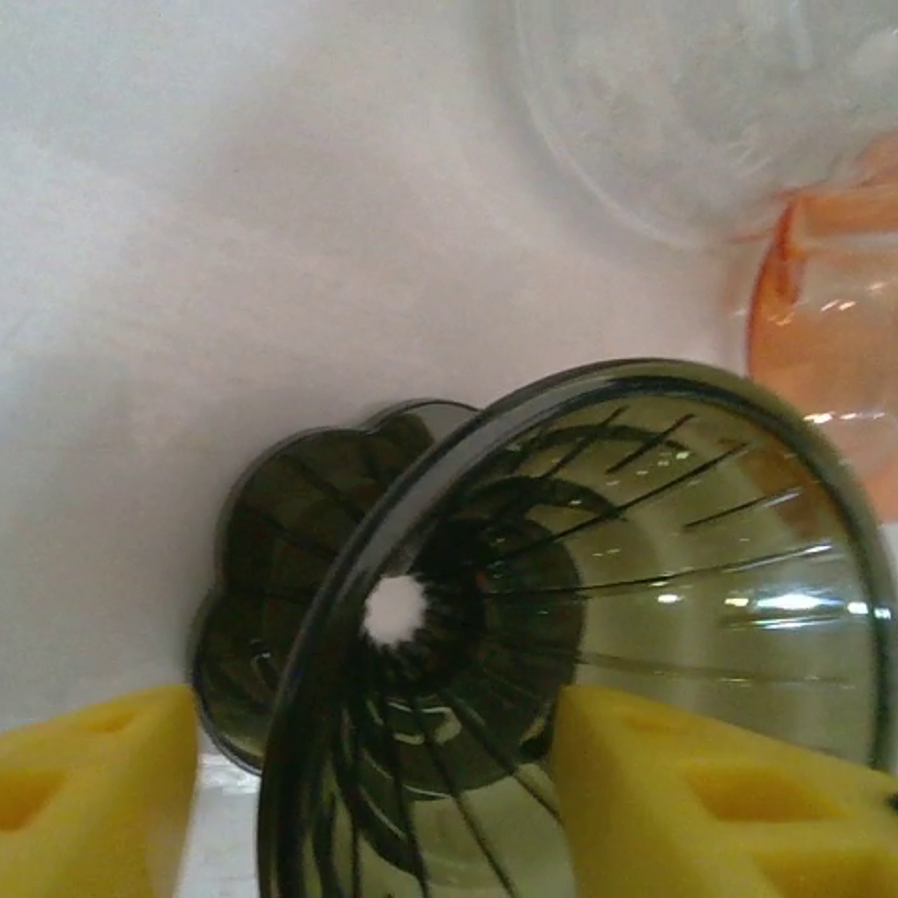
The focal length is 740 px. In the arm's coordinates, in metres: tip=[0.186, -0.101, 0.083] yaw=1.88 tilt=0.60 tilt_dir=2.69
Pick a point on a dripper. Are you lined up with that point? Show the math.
Dripper: at (590, 599)
Where the gripper would land if lowered straight down: (247, 611)
Error right in the image ~ 0.063 m
Error up in the image ~ 0.002 m
Image right, in the arm's axes = (cos(yaw), sin(yaw)) = (cos(1.88), sin(1.88)) = (-0.304, 0.953)
Image up, in the arm's axes = (-sin(yaw), cos(yaw)) = (-0.953, -0.304)
Move = error right * image right + error up * image up = 0.063 * (-0.304, 0.953) + 0.002 * (-0.953, -0.304) = (-0.021, 0.059) m
New position = tip + move = (0.186, -0.101) + (-0.021, 0.059) = (0.165, -0.042) m
Distance to move = sqrt((-0.021)**2 + 0.059**2) = 0.063 m
Lined up (within 0.02 m)? 0.063 >= 0.02, so no
